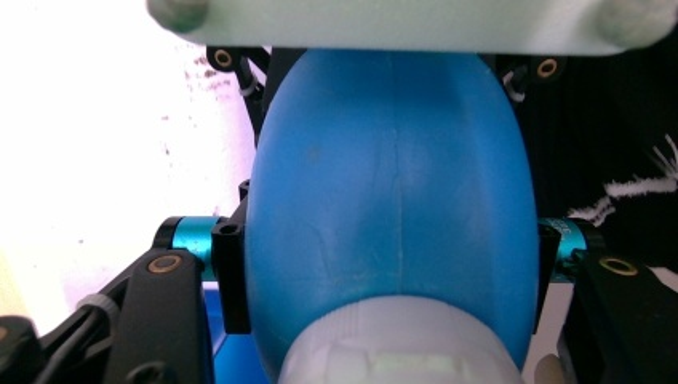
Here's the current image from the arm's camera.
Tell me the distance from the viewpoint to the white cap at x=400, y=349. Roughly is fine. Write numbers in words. Five centimetres.
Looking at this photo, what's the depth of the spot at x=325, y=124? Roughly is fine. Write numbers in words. Seven centimetres.
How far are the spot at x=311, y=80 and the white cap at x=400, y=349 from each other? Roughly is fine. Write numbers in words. Five centimetres.
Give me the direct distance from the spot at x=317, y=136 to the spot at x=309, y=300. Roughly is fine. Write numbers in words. Three centimetres.
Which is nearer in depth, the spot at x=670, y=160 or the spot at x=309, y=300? The spot at x=309, y=300.
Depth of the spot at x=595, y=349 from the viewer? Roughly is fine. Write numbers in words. Six centimetres.
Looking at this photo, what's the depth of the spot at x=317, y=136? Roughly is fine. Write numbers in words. Seven centimetres.
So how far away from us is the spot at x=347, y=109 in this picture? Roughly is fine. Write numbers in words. Seven centimetres.
